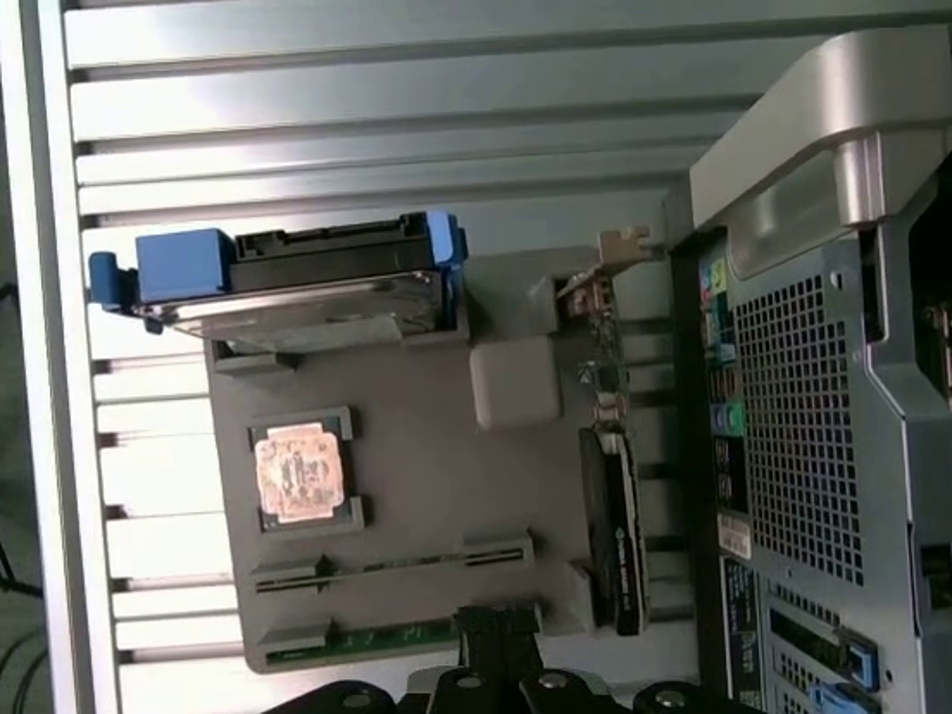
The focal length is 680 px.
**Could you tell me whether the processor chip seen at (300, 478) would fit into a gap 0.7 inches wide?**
No

